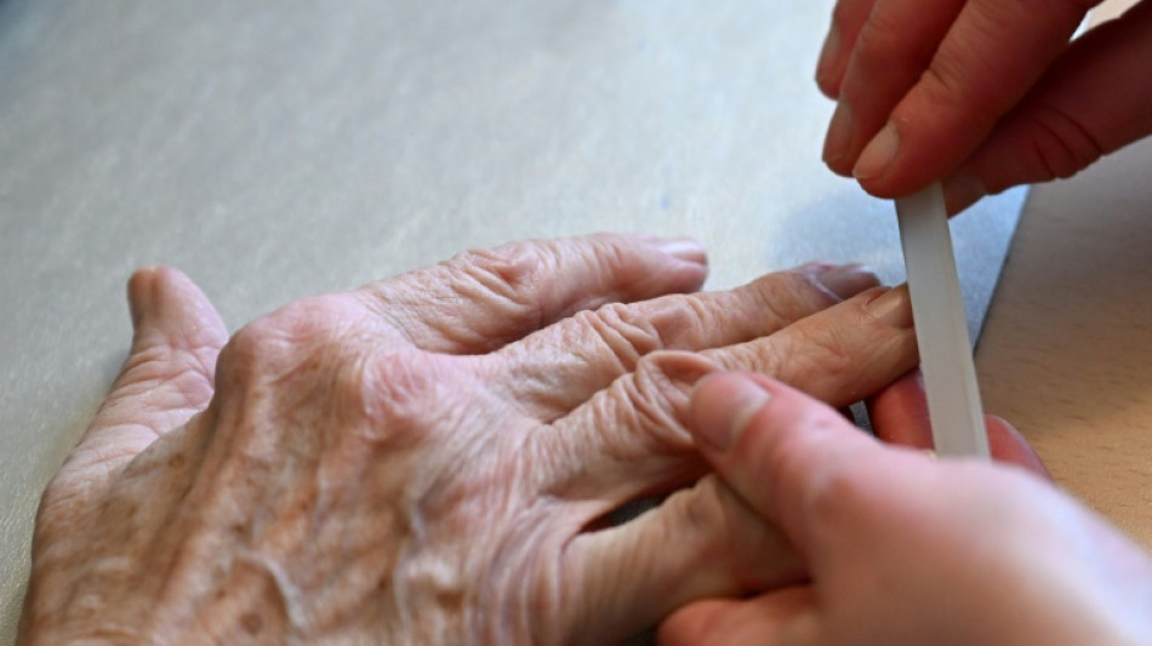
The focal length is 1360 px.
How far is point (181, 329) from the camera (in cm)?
37.0
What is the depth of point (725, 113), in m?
0.44
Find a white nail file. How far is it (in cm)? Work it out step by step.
Pixel: (940, 326)
Edge pixels: (918, 193), (964, 455)
Apparent size = √((964 − 918)² + (455 − 193)²) = 266 px
Real size ≈ 6.0 cm
Depth = focal length × real size ÷ apparent size = 1360 × 6.0 ÷ 266 = 30.7 cm
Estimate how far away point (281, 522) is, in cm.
29.4
